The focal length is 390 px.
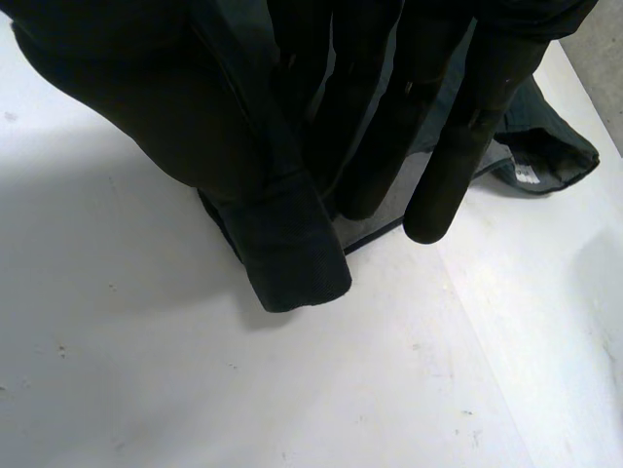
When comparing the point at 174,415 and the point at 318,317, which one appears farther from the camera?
the point at 318,317

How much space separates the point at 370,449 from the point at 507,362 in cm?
11.7

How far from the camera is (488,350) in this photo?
220 mm

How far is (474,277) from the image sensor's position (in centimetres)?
23.7

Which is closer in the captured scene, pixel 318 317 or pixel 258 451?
pixel 258 451

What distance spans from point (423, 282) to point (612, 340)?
23.0 cm

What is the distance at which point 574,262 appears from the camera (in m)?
0.33

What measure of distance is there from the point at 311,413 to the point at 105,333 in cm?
8.1

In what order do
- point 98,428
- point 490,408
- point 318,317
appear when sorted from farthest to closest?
point 490,408 > point 318,317 > point 98,428

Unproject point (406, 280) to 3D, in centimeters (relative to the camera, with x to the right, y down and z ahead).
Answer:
(5.2, 2.6, 20.2)

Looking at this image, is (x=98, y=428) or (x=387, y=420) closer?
(x=98, y=428)

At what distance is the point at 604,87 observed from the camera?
1.878 feet

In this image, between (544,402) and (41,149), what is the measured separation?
11.45 inches

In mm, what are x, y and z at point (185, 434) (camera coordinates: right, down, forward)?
(-40, 66, 123)

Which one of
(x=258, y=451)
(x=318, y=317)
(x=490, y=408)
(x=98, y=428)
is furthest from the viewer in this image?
(x=490, y=408)

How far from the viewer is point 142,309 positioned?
5.05 inches

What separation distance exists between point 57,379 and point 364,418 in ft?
0.37

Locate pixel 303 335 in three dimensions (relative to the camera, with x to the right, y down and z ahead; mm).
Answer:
(-2, 43, 157)

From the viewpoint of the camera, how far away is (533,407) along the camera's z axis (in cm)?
22.6

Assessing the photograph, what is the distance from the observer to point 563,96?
0.49 m

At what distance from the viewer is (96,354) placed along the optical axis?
0.385 feet

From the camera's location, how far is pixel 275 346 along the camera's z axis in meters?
0.15

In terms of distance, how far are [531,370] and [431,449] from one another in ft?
0.35
